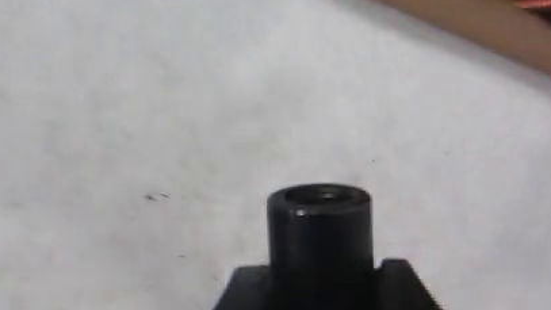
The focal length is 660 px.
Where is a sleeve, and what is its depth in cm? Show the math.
Position in the image: (320, 234)
Opposite edges: (275, 299), (374, 296)
Size in the image = √((374 - 275)² + (299 - 296)²) = 99 px
True size ≈ 1.5 cm
Distance = focal length · true size / size in the image = 660 · 1.5 / 99 = 10.0 cm
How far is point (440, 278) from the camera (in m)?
0.203
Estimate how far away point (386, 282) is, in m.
0.104
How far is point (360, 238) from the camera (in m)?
0.103
